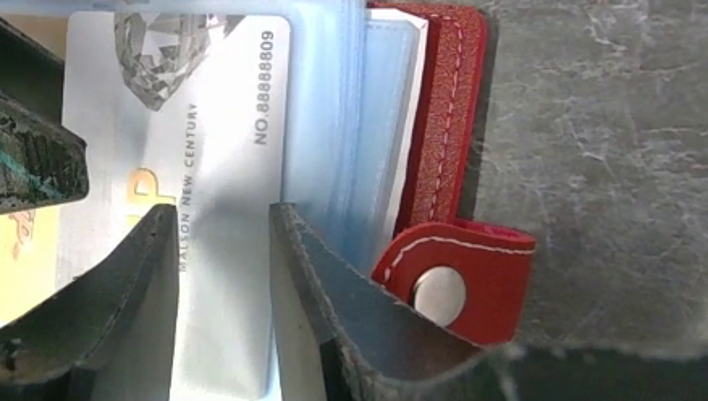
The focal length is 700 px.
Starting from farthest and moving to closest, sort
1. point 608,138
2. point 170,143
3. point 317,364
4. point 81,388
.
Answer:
point 170,143
point 608,138
point 317,364
point 81,388

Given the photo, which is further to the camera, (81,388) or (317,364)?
(317,364)

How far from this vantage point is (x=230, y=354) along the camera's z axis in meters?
0.157

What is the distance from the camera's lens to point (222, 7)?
14.8cm

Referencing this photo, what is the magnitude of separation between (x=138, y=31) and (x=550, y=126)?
0.295ft

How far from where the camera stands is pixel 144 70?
153mm

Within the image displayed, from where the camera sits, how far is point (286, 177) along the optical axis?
0.486ft

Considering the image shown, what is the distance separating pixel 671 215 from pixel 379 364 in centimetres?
8.1

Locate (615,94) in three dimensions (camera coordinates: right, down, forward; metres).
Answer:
(0.046, -0.019, 0.133)

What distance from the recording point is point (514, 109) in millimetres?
139

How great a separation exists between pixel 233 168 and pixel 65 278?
58 millimetres

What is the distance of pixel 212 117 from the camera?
0.151 metres

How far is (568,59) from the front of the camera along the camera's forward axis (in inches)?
5.33

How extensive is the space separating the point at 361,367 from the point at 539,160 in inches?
3.23

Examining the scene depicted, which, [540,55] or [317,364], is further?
[540,55]

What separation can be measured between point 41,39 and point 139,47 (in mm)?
37

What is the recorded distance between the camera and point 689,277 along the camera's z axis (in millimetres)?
131

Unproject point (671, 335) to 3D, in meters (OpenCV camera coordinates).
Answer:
(0.053, 0.023, 0.133)

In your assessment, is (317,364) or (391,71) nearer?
(317,364)

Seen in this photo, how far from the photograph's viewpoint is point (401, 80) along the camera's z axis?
13.7cm

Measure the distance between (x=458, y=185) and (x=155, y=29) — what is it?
74 millimetres

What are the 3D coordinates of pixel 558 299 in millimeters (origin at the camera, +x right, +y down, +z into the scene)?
(37, 18, 139)

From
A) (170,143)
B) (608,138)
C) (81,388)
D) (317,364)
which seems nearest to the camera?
(81,388)
